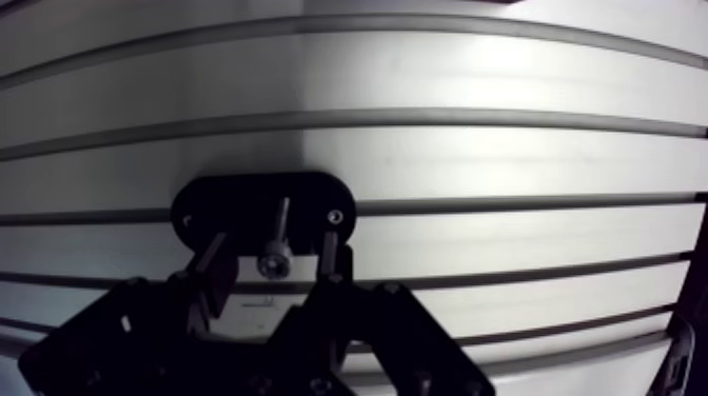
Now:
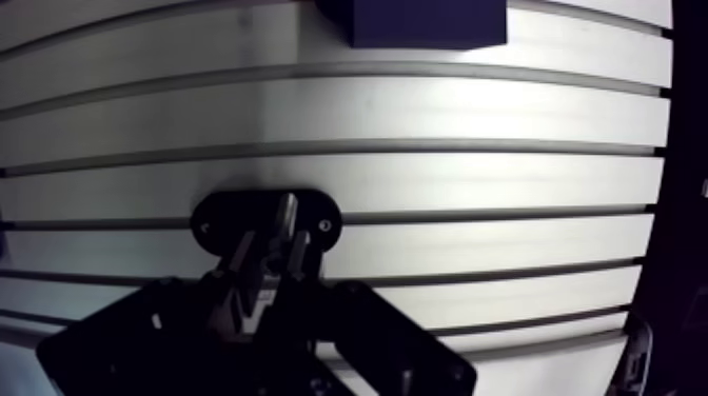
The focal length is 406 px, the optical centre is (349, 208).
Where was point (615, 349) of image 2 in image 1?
[658, 354]
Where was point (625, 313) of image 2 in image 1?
[669, 313]
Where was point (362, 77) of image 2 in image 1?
[384, 32]
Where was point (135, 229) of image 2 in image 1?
[110, 222]
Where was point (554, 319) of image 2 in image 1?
[595, 322]
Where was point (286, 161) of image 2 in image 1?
[288, 137]
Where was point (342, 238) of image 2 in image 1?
[357, 232]
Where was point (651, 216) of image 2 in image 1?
[702, 206]
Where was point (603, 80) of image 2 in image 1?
[654, 49]
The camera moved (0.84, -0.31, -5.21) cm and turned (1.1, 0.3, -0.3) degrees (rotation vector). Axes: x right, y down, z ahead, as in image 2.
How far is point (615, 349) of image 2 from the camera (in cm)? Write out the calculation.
In image 1: (658, 354)
Lens distortion: too large to triangulate
Depth by eye: about 31.1 cm
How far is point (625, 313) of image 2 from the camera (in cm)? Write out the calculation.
In image 1: (669, 313)
Lens distortion: too large to triangulate
Depth by eye: about 31.2 cm
